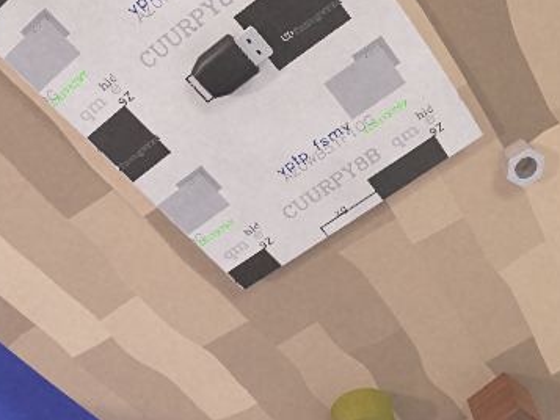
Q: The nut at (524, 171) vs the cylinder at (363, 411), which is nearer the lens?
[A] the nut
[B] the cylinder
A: A
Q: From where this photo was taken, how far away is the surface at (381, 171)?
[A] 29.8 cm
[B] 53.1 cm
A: A
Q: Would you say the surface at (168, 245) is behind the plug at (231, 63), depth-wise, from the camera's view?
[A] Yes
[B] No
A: A
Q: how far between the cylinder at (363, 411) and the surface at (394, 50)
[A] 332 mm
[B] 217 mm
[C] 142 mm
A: B
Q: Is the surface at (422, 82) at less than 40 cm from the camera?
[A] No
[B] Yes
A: B
